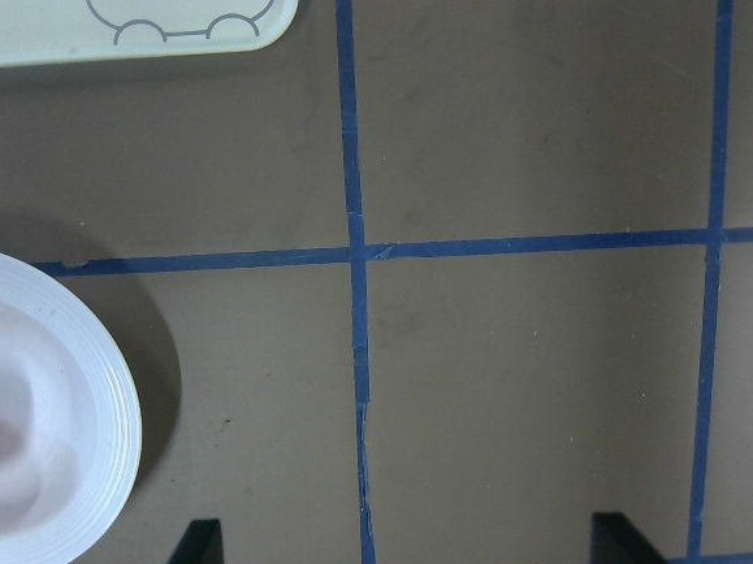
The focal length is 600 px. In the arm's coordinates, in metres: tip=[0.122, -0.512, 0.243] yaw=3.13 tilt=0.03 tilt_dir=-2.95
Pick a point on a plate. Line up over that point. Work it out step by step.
Plate: at (30, 358)
Going straight down, the gripper lands at: (366, 358)
Offset right in the picture ~ -0.220 m
Offset up in the picture ~ 0.006 m
Picture right, in the arm's axes = (cos(yaw), sin(yaw)) = (cos(3.13), sin(3.13)) = (-1.000, 0.012)
Picture up, in the arm's axes = (-sin(yaw), cos(yaw)) = (-0.012, -1.000)
Move = offset right * picture right + offset up * picture up = -0.220 * (-1.000, 0.012) + 0.006 * (-0.012, -1.000) = (0.220, -0.009) m
Goal = tip + move = (0.122, -0.512) + (0.220, -0.009) = (0.342, -0.521) m
Length of the move = sqrt(0.220**2 + (-0.009)**2) = 0.220 m
Lined up already (within 0.02 m)? 0.220 >= 0.02, so no
